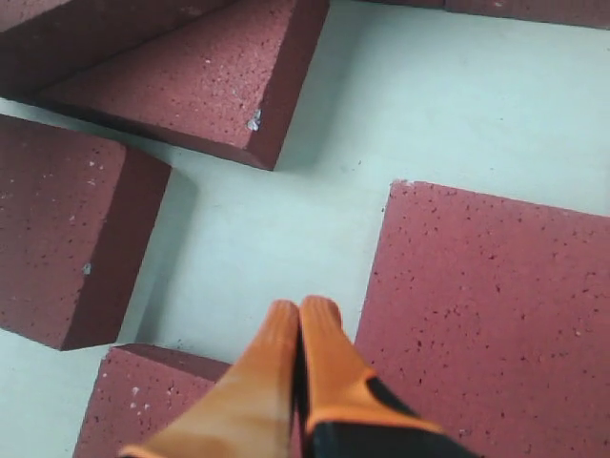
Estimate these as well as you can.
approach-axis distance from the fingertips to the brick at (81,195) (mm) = 159
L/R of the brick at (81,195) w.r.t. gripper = left
